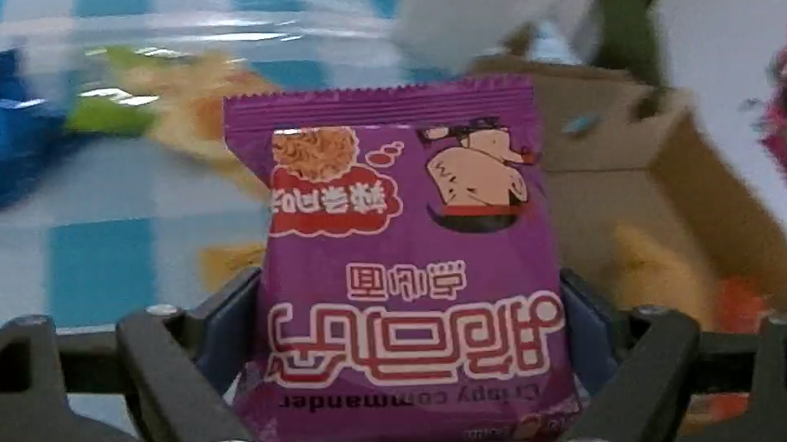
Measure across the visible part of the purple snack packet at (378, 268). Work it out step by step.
Physical size ≈ 6.6 cm
Edge pixels: (262, 278), (555, 254)
Apparent size = √((555 - 262)² + (278 - 254)²) = 294 px
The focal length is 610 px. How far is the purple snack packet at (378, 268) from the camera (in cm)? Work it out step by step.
Distance = focal length × physical size / apparent size = 610 × 6.6 / 294 = 13.7 cm
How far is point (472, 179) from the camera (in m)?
0.146
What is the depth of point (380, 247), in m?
0.133
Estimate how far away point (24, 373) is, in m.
0.074
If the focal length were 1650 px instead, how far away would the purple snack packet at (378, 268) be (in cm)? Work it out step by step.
Distance = focal length × physical size / apparent size = 1650 × 6.6 / 294 = 37.0 cm
